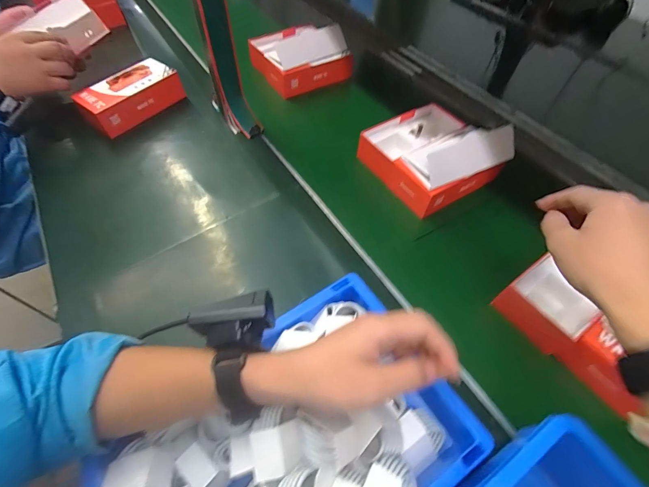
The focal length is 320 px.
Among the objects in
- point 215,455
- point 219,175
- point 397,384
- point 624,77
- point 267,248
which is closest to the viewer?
point 397,384

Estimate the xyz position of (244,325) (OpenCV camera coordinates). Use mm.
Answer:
(-67, 68, 266)

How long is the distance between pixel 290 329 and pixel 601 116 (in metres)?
1.16

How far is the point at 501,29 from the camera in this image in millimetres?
1048

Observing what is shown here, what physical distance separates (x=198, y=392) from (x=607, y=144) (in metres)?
1.26

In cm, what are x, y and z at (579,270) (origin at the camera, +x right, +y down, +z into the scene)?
(19.2, 2.1, 24.4)

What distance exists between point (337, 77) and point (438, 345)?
68.7 cm

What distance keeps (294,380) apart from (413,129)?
20.44 inches

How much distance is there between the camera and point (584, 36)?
1.02m

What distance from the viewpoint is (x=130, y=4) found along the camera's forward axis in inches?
39.73

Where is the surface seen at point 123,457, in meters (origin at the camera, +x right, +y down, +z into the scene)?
(-0.180, 0.191, 0.284)

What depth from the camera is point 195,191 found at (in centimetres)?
54.0

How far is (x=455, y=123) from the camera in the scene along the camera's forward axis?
58.7cm

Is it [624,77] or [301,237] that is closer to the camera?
[301,237]

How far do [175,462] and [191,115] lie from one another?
2.034 feet

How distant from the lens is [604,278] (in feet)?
0.76

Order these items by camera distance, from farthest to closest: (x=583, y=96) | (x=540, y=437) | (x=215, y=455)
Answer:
(x=583, y=96) > (x=215, y=455) > (x=540, y=437)

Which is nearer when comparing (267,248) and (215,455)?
(215,455)

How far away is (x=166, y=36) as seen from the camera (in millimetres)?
895

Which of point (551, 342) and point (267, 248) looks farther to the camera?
point (267, 248)

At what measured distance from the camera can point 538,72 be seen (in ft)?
3.37

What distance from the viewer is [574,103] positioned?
1.03 m

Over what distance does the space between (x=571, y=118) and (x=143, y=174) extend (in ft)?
4.02
